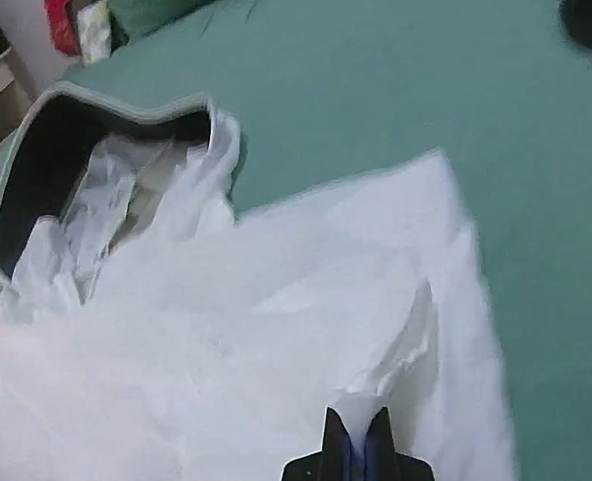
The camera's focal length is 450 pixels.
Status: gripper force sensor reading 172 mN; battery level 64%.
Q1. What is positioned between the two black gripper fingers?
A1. A pinched fold of the white material is positioned between the gripper fingers.

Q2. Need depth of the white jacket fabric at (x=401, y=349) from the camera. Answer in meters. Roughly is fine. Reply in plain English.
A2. In this image, the depth of the white jacket fabric at (x=401, y=349) is roughly 0.15 meters.

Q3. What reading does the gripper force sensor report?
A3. The gripper force sensor reports a reading of 172 mN.

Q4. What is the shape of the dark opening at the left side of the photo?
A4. The dark opening is irregular, with a curved, wavy upper rim.

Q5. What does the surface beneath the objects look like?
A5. It is a broad, plain green surface that resembles a bed or a fabric cover.

